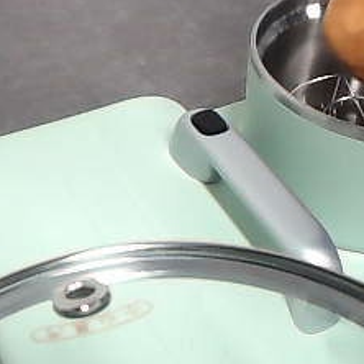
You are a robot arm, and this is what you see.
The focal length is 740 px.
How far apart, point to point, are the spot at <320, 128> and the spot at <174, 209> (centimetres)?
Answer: 8.8 centimetres
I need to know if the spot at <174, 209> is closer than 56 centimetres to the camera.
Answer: Yes
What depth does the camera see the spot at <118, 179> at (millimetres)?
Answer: 422 millimetres
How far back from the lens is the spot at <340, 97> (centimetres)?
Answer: 48.0 centimetres
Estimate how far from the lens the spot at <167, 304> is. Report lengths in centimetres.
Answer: 20.1 centimetres
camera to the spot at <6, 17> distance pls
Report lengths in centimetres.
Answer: 70.5 centimetres
